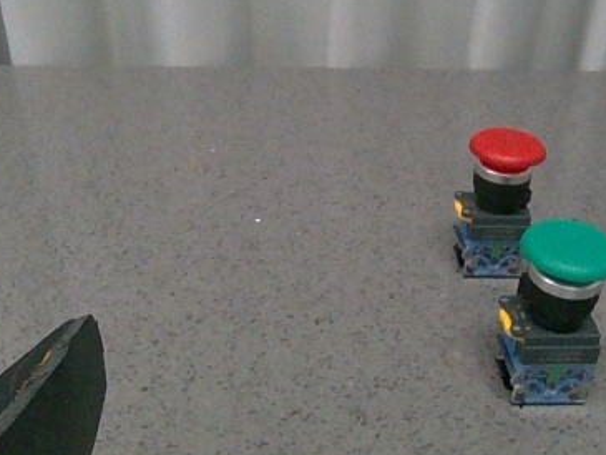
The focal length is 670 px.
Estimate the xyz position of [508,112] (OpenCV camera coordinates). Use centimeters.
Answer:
(18.2, -10.2, 58.1)

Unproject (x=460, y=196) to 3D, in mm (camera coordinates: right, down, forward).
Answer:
(88, -17, 372)

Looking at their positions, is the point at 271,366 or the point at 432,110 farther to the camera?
the point at 432,110

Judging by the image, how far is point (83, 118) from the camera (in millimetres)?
560

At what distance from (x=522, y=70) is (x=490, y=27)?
0.064 meters

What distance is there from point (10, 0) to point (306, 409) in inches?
20.74

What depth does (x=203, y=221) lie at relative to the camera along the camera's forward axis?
0.422 metres

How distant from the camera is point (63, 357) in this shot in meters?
0.086

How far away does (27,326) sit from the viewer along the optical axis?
13.23 inches

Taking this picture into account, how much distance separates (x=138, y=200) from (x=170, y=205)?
24 mm

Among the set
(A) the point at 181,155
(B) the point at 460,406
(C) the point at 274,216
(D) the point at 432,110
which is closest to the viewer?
(B) the point at 460,406

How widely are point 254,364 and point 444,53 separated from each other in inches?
18.40

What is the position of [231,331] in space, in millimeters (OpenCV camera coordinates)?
(-36, 51, 333)

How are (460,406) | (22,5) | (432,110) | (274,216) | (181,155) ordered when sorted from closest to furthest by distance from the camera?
1. (460,406)
2. (274,216)
3. (181,155)
4. (432,110)
5. (22,5)

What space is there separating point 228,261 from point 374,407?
0.132 metres

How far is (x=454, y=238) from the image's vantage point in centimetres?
40.7

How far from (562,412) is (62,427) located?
25.6 centimetres

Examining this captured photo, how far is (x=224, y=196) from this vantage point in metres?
0.449

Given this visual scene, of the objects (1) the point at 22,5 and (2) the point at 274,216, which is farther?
(1) the point at 22,5

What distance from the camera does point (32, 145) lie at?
0.514 meters

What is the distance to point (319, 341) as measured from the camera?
0.328m

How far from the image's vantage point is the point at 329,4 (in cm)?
64.0

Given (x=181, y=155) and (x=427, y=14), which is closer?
(x=181, y=155)
